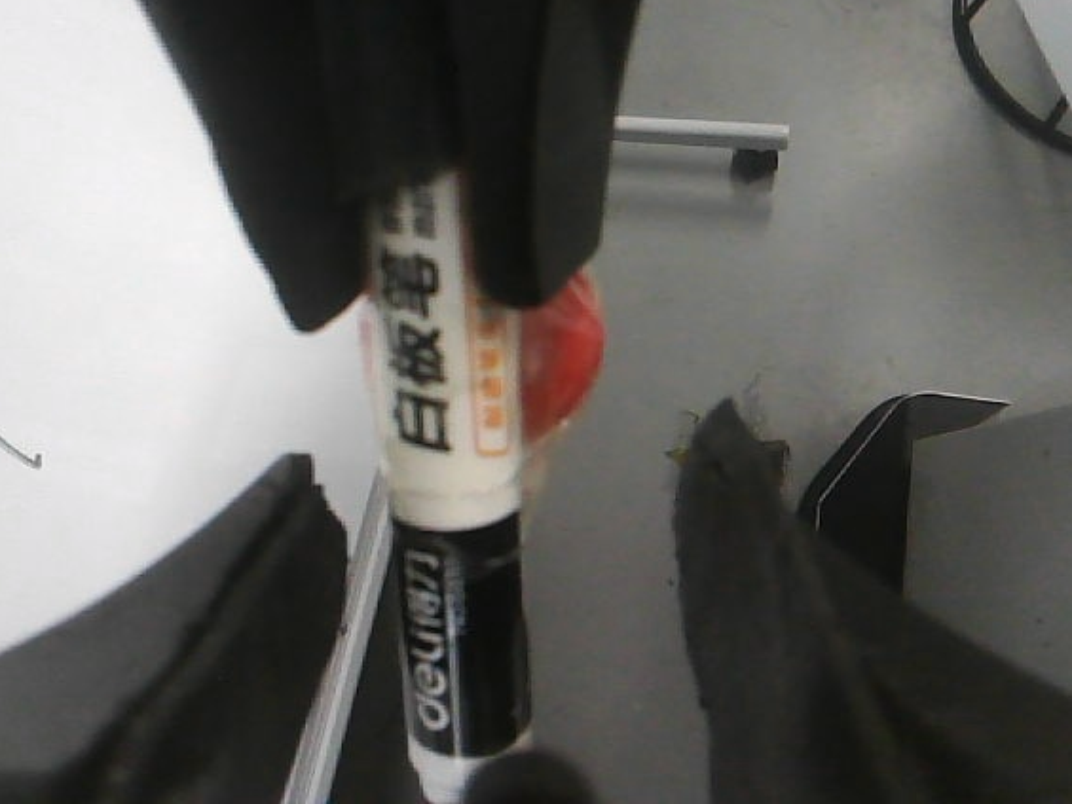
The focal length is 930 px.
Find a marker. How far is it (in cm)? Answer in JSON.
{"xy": [441, 344], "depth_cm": 9.1}
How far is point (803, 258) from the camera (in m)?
1.166
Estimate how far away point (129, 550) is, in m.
0.340
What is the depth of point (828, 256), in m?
1.159
